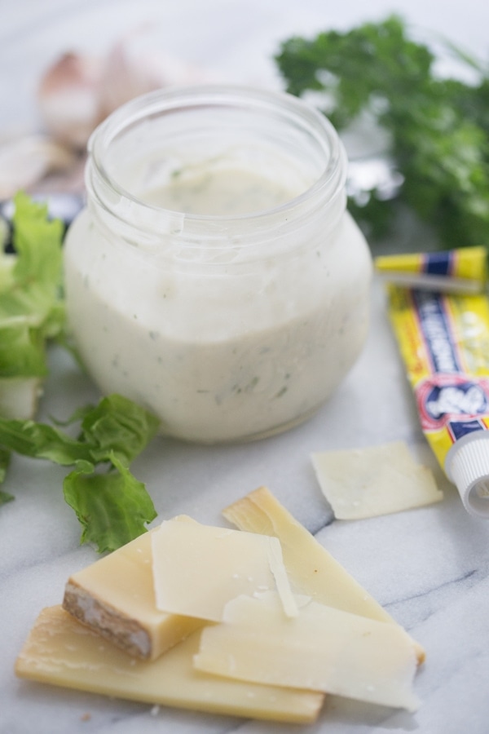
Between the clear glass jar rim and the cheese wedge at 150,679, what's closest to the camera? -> the cheese wedge
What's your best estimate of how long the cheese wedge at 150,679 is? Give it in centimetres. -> 6.9 centimeters
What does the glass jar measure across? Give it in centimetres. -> 8.0 centimeters
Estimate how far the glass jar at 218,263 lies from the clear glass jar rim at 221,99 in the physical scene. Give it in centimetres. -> 6.9 centimeters
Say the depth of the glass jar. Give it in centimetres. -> 34.3 centimeters
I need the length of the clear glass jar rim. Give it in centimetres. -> 6.9 centimeters
